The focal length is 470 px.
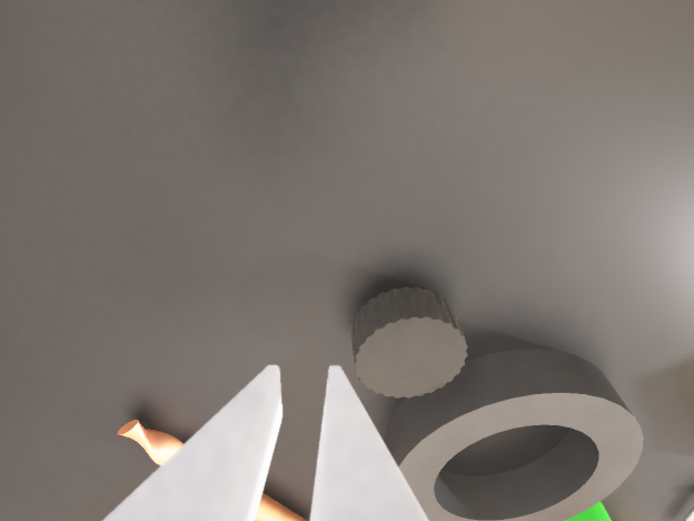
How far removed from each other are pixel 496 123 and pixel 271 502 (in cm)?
21.0

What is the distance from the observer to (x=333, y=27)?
0.408ft

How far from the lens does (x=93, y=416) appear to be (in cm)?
20.1

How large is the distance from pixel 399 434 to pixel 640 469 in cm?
16.1

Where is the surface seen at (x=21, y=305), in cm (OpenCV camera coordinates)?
(-11.4, 1.6, 16.6)

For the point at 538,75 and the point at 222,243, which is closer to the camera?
the point at 538,75

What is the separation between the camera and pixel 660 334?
202 mm

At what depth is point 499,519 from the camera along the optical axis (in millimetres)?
233

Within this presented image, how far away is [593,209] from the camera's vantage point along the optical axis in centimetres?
16.3

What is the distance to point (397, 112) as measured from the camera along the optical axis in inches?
5.45

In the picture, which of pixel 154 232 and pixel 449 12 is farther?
pixel 154 232

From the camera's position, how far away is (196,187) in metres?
0.146

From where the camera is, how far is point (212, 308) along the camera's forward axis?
0.174 m

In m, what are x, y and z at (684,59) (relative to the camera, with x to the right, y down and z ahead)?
(0.099, -0.059, 0.136)

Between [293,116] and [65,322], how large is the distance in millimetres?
113

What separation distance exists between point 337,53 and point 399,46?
0.017 m

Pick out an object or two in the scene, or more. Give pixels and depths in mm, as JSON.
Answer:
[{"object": "cap", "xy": [407, 343], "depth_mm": 168}]
